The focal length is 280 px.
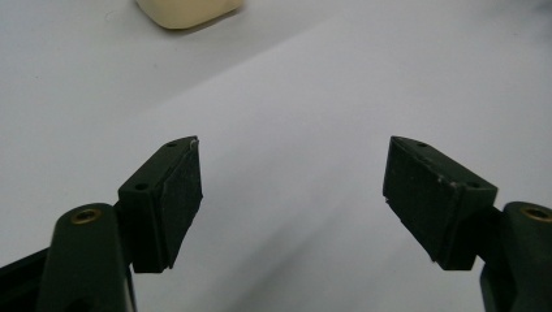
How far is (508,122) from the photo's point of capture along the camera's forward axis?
199 millimetres

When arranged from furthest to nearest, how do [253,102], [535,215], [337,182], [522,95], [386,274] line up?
1. [522,95]
2. [253,102]
3. [337,182]
4. [386,274]
5. [535,215]

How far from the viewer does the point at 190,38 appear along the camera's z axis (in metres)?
0.221

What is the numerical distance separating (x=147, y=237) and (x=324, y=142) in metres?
0.127

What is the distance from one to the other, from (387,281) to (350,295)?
2.0 cm

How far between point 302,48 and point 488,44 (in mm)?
168

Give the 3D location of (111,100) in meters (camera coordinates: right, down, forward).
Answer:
(-0.107, -0.036, 0.183)

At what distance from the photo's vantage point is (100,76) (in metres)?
0.194

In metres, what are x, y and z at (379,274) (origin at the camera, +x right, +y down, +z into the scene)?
(0.051, 0.058, 0.138)

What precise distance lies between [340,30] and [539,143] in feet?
0.546

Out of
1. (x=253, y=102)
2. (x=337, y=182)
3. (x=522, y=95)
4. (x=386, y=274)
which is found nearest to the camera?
(x=386, y=274)

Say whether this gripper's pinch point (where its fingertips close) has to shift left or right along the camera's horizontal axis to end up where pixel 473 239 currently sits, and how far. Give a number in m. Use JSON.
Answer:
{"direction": "right", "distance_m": 0.047}

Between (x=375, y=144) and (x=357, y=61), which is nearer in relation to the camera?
(x=375, y=144)

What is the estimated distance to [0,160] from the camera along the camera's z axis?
0.509 ft

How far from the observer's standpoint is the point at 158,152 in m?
0.092

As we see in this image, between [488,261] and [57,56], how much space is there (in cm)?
26.6

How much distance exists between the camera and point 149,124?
0.575 ft

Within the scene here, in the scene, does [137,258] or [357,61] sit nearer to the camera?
[137,258]

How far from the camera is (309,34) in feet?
0.768

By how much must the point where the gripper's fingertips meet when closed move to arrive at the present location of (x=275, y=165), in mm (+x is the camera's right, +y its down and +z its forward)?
(-5, 10, 59)

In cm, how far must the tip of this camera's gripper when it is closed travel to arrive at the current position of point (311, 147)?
6.9

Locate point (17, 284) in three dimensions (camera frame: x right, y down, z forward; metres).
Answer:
(-0.056, 0.027, 0.060)

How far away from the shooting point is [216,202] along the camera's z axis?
5.98 inches

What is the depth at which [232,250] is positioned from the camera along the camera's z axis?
0.139 meters

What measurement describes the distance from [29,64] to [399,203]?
249 millimetres

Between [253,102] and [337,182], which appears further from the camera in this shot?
[253,102]

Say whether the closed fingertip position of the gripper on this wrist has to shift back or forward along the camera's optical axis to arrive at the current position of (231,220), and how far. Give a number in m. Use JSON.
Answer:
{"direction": "forward", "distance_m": 0.040}
